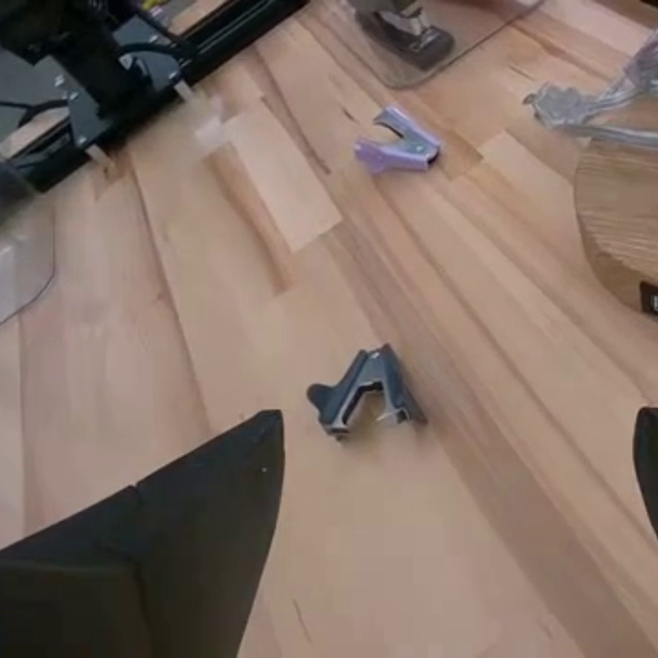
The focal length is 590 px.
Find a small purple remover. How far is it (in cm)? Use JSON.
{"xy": [406, 154], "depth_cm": 39.4}
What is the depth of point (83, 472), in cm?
37.5
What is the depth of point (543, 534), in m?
0.251
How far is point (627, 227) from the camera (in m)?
0.275
